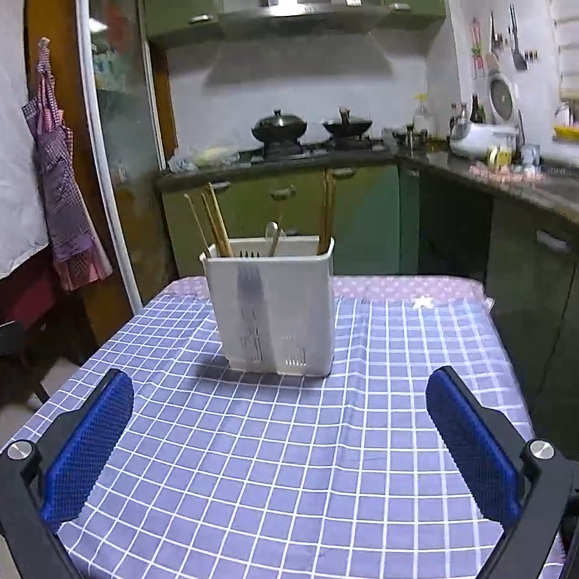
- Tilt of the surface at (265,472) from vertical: 90 degrees
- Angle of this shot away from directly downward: 64 degrees
